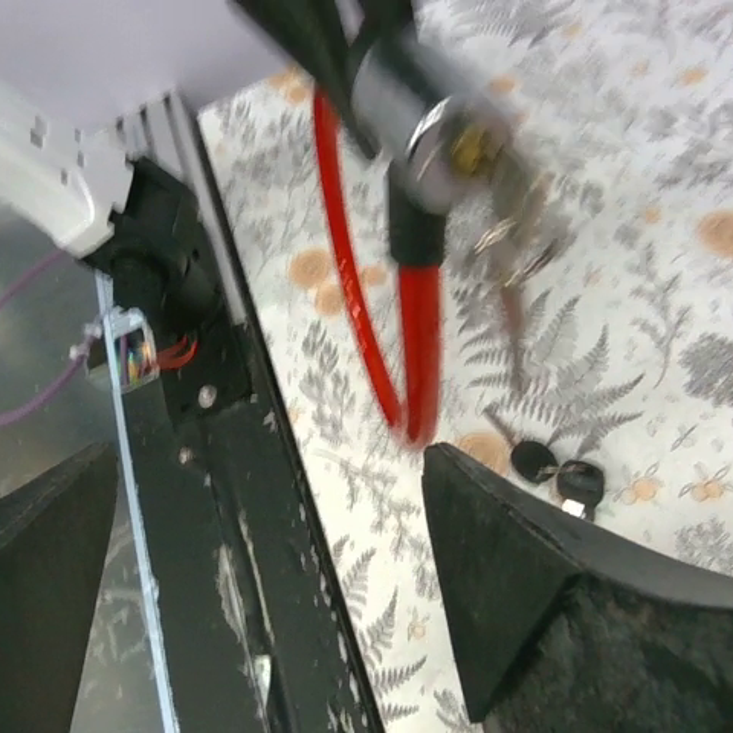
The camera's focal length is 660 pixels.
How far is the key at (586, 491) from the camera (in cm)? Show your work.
Physical size: about 2.8 cm
Opposite edges: (557, 479), (602, 498)
Size in pixels = sqrt((602 - 557)^2 + (498 - 479)^2) = 49 px
Distance = focal length * physical size / size in pixels = 660 * 2.8 / 49 = 37.7 cm
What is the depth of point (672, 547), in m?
0.379
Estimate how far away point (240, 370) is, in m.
0.525
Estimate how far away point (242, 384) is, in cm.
51.9
